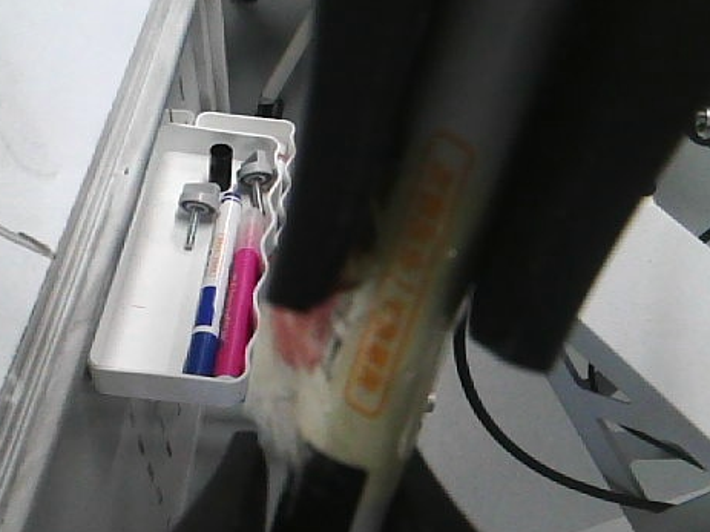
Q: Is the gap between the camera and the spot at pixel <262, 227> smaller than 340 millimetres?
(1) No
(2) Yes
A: 1
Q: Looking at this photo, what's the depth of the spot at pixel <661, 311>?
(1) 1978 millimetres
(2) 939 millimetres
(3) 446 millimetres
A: 3
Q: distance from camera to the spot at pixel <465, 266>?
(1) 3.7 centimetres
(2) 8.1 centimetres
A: 2
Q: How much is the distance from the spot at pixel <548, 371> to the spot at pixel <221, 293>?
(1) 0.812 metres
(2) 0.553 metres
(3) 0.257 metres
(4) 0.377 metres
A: 4
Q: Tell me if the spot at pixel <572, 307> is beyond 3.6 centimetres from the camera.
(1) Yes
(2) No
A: 1
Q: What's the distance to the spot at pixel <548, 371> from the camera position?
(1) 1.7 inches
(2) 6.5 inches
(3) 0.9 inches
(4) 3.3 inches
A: 4
